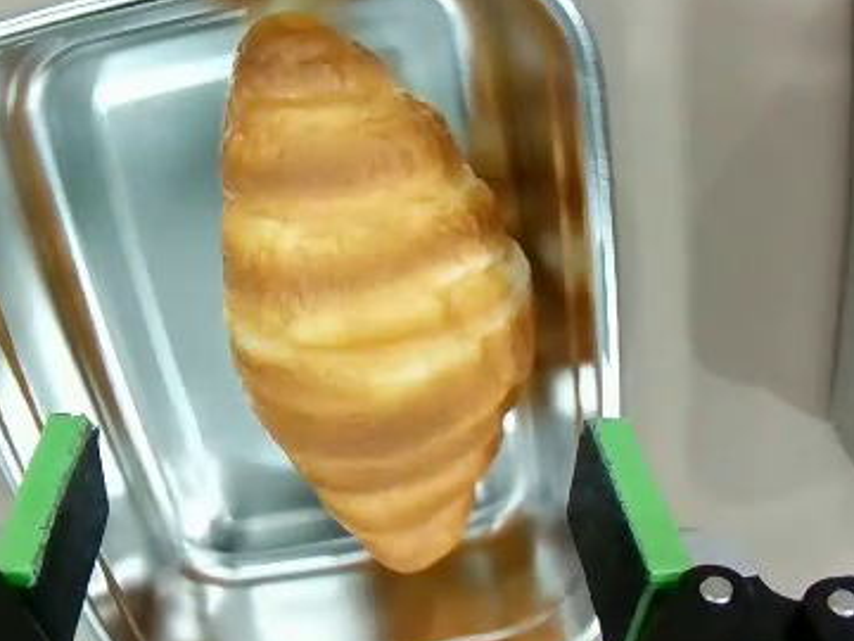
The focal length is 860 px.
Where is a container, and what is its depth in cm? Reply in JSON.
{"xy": [60, 131], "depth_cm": 19.2}
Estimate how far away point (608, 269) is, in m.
0.151
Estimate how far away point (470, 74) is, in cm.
19.2
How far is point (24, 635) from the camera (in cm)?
8.4
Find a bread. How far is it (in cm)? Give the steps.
Location: (375, 274)
Opposite edges: (225, 299), (526, 283)
Size in pixels = sqrt((526 - 225)**2 + (299 - 283)**2) = 301 px
Actual size ~ 6.2 cm
Depth = focal length * actual size / size in pixels = 860 * 6.2 / 301 = 17.7 cm
